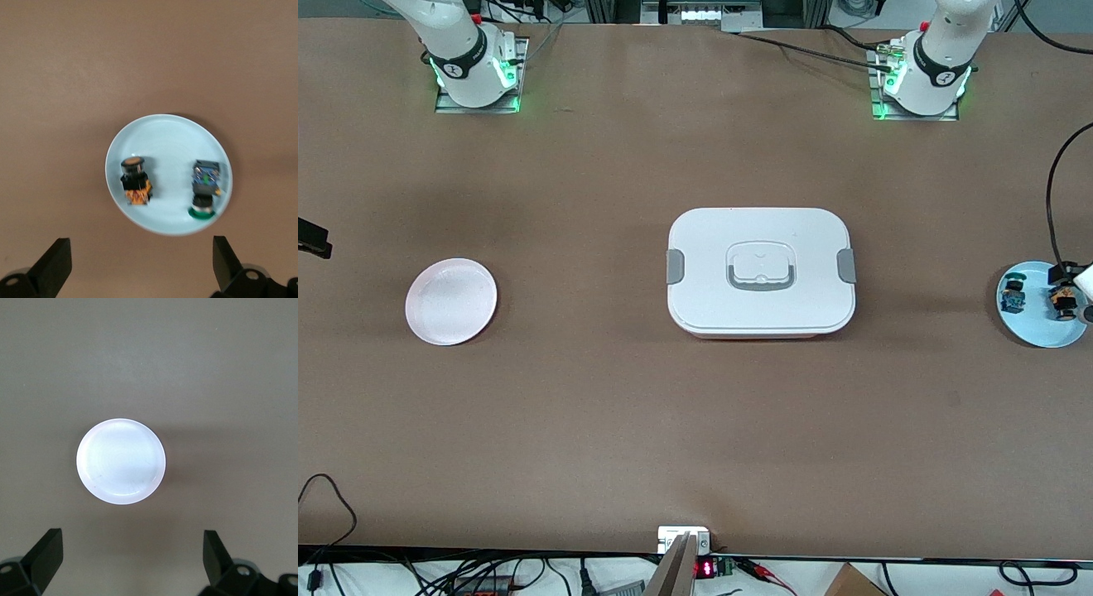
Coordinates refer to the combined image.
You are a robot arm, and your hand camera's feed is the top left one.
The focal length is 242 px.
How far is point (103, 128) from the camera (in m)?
0.371
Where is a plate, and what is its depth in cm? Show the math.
Position in the image: (170, 139)
Opposite edges: (105, 174), (232, 174)
Span in the image = 232 - 105 = 127 px
Physical span ≈ 18.7 cm
Distance from the camera = focal length × physical span / span in the image = 242 × 18.7 / 127 = 35.6 cm
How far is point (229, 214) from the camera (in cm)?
35.9
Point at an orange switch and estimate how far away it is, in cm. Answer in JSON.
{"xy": [135, 181], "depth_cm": 34.8}
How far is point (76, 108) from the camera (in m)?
0.373
